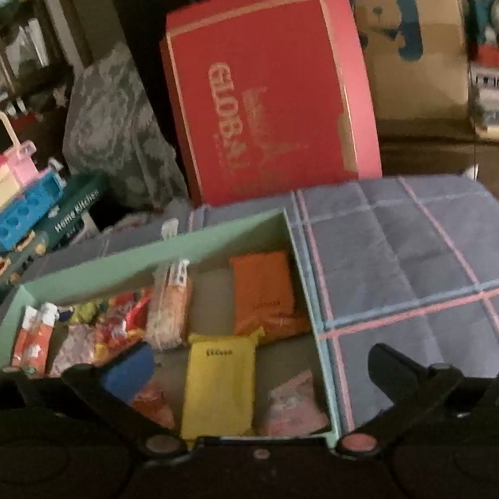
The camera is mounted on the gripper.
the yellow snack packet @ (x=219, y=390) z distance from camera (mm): 247
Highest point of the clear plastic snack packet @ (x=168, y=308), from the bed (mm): 34
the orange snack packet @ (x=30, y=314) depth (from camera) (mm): 363
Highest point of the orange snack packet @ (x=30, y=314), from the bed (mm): 36
